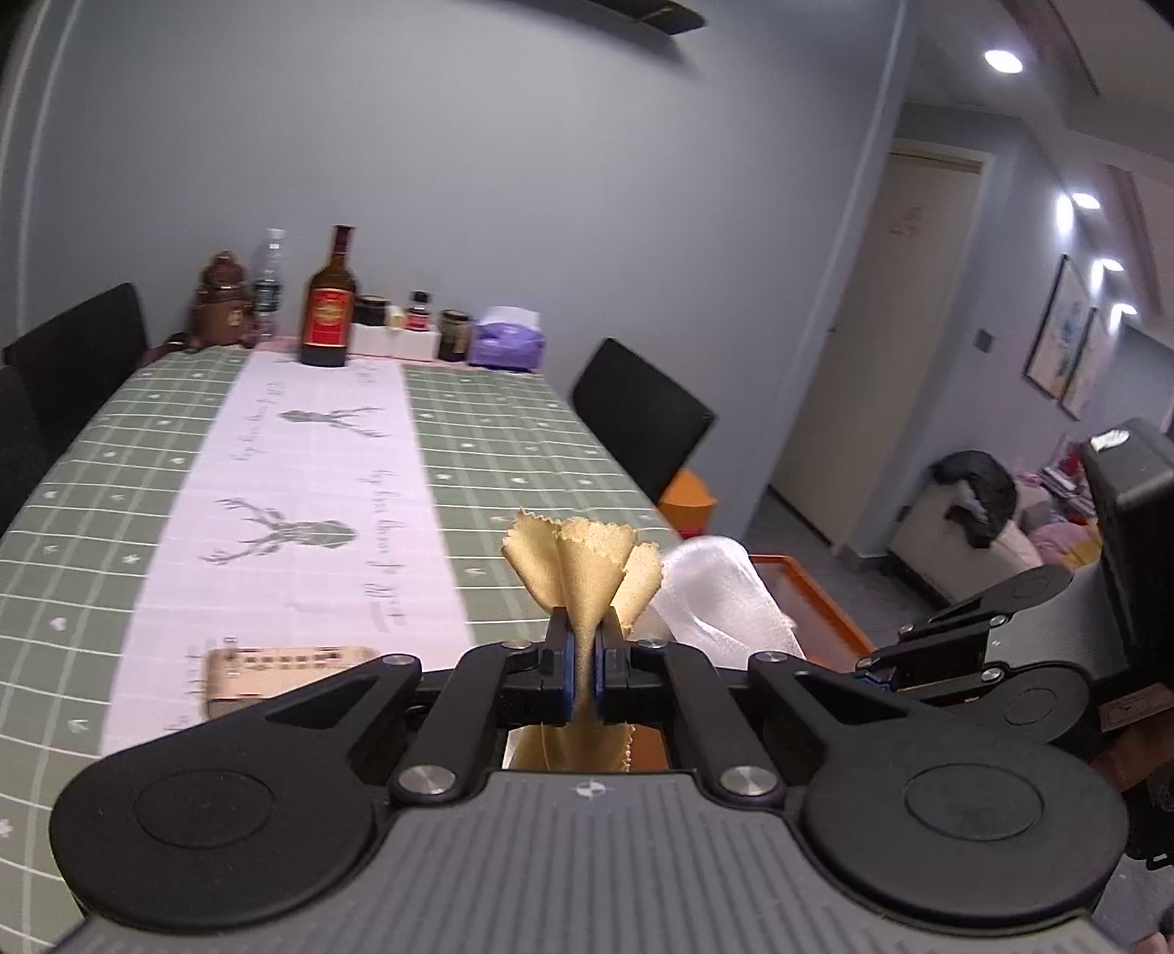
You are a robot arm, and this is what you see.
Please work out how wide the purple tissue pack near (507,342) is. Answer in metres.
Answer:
0.152
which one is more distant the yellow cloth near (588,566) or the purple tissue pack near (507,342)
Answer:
purple tissue pack
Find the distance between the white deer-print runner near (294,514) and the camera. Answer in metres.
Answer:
0.506
